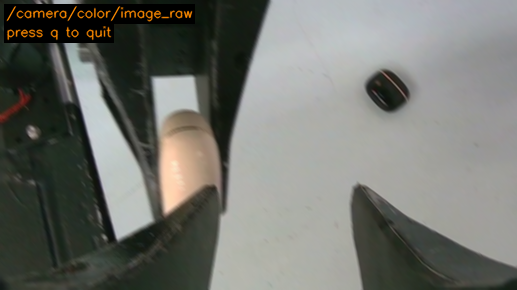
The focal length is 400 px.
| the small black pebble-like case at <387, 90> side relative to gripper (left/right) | right |
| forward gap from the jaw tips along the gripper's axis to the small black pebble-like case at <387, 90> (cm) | 29.4 |
